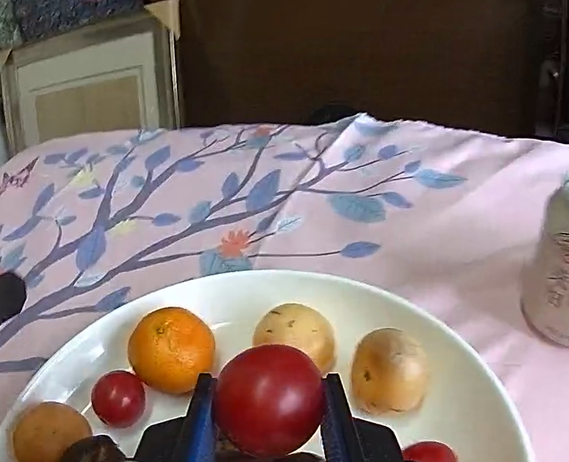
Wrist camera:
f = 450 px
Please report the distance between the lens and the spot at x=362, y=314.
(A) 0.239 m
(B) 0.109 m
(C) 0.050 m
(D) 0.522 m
A
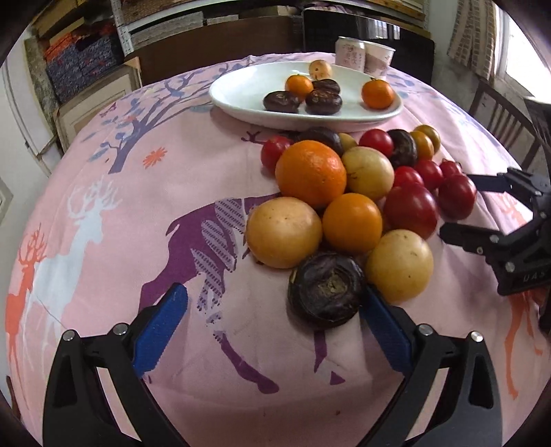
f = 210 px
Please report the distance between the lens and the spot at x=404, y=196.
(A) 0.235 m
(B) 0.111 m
B
